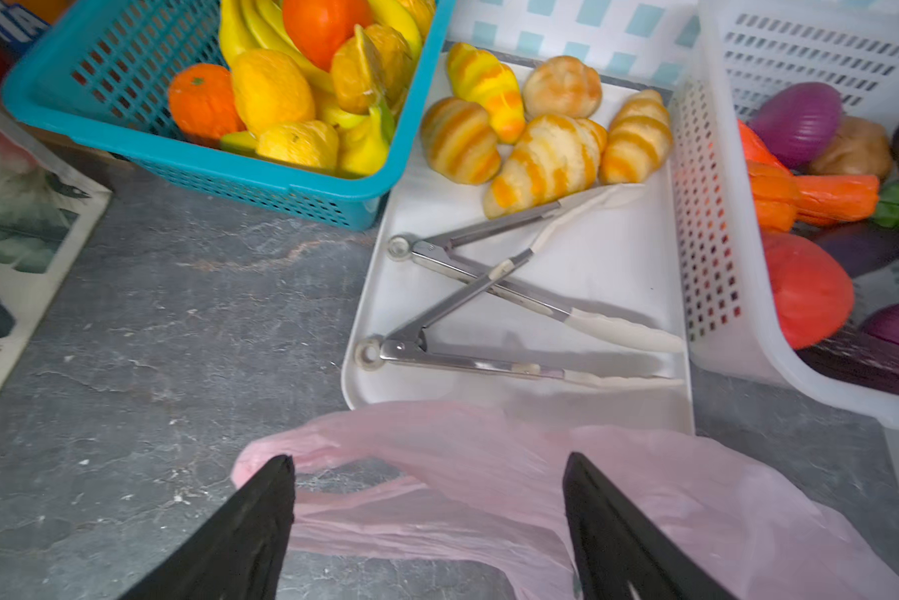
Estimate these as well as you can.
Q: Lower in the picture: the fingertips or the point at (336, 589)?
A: In the picture, the point at (336, 589) appears lower than the fingertips.
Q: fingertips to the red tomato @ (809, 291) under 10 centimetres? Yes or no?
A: No
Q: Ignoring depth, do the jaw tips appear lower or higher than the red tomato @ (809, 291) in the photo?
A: In the photo, the jaw tips appear lower than the red tomato @ (809, 291).
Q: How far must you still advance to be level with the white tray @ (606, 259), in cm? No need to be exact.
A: 22 centimetres from the fingertips.
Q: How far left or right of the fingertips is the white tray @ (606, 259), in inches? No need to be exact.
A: 7 inches right.
